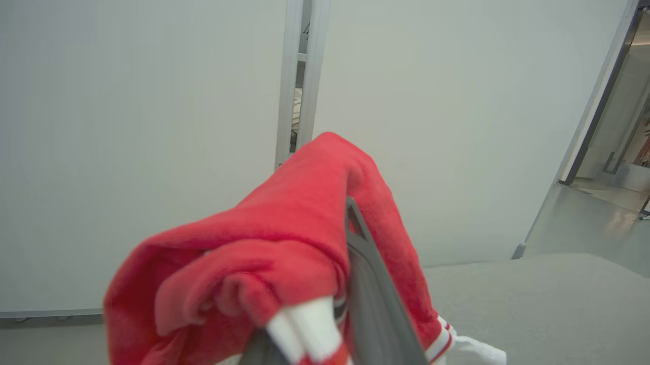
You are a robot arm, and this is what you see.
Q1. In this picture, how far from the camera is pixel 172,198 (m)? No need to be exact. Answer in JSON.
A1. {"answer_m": 0.58}

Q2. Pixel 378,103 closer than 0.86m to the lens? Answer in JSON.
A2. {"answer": true}

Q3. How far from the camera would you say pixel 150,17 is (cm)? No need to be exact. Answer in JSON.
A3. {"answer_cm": 44}

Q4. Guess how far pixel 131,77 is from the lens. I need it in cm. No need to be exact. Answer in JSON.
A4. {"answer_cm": 47}

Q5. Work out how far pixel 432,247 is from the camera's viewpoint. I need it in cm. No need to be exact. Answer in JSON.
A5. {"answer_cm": 89}

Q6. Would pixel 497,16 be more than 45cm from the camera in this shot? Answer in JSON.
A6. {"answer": true}

